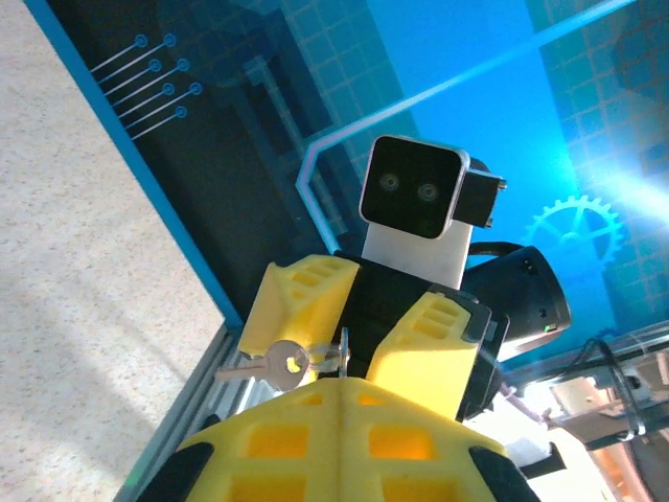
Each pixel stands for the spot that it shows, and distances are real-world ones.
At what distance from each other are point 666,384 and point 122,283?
0.890 meters

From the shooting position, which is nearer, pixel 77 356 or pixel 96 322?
pixel 77 356

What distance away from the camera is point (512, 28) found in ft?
1.831

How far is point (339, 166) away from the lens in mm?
640

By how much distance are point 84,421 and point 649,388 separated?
852mm

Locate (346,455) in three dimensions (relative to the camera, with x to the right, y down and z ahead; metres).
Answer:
(0.002, 0.031, 0.061)

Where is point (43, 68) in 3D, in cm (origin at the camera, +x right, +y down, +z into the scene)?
(-37.2, -23.2, 51.4)

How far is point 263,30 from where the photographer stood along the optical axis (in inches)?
22.84

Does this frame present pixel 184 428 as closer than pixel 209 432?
No

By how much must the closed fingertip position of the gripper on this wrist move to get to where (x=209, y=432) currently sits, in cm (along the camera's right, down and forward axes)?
(-2.2, -0.4, -2.7)

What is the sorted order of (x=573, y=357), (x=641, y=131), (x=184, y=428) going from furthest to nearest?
(x=573, y=357), (x=641, y=131), (x=184, y=428)

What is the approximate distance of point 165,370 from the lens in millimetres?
507

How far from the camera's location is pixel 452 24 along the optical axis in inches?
22.07

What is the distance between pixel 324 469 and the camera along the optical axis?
0.186ft

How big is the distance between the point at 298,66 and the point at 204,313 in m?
0.398

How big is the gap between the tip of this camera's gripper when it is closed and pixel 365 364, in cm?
9.3

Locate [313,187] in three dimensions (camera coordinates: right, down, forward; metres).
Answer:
(-0.034, -0.101, 0.655)

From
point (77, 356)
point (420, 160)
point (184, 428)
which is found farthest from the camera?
point (184, 428)

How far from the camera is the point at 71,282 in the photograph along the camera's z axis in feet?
1.405

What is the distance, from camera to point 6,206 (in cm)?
39.3

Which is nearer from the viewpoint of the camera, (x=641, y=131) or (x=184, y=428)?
(x=184, y=428)

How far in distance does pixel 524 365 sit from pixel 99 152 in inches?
31.02

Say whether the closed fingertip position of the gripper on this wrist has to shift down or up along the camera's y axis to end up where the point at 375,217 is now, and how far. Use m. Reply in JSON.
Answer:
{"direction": "up", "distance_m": 0.050}

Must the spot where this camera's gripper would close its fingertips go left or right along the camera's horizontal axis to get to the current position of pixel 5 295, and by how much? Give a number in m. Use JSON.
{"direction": "left", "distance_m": 0.295}

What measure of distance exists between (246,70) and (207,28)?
78 millimetres

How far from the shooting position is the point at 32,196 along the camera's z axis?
1.396ft
